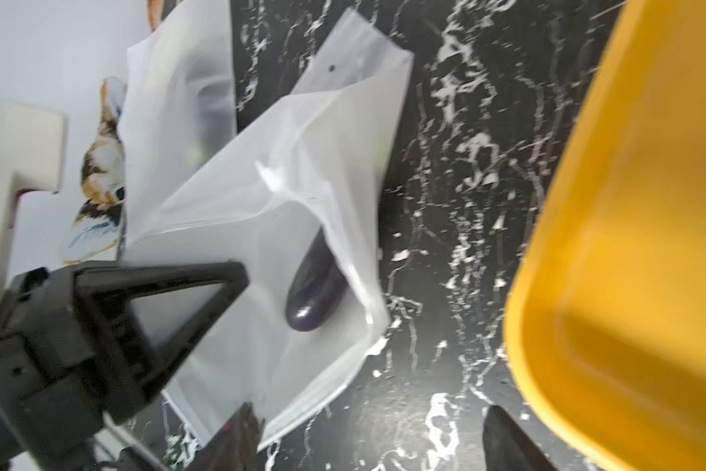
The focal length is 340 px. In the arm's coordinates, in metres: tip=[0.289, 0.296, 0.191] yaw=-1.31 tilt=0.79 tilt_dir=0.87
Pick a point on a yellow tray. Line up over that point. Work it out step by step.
Yellow tray: pixel (689, 305)
Where the gripper would land: (494, 341)
Error right in the picture ≈ 0.109 m
Error up in the picture ≈ 0.028 m
Picture right, in the arm's axes = (cos(yaw), sin(yaw)) = (cos(-1.31), sin(-1.31)) = (0.258, -0.966)
Picture up, in the arm's axes = (-sin(yaw), cos(yaw)) = (0.966, 0.258)
Move = error right × picture right + error up × picture up = 0.109 × (0.258, -0.966) + 0.028 × (0.966, 0.258) = (0.055, -0.098) m
Goal = tip + move = (0.289, 0.296) + (0.055, -0.098) = (0.344, 0.198) m
Length of the move = √(0.055² + (-0.098)²) = 0.112 m
Lined up to begin with (within 0.02 m)? 0.112 ≥ 0.02, so no
